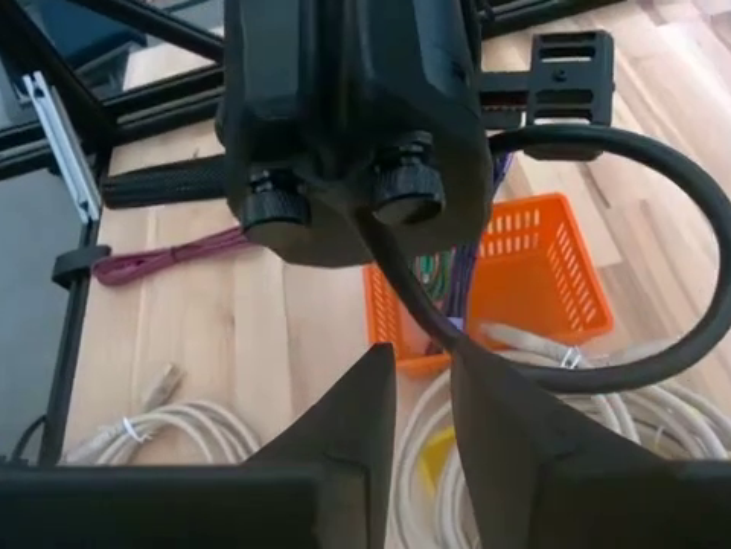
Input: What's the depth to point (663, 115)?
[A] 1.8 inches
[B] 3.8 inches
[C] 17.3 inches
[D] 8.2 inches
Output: [C] 17.3 inches
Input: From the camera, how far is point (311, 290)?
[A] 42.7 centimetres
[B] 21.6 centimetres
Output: [A] 42.7 centimetres
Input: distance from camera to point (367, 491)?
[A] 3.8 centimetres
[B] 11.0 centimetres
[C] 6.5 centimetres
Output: [C] 6.5 centimetres
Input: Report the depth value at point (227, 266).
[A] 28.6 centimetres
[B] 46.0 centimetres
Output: [B] 46.0 centimetres
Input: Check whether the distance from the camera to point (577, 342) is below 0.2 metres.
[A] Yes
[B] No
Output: [B] No
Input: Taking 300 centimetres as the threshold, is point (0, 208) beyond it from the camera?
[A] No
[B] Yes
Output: [A] No
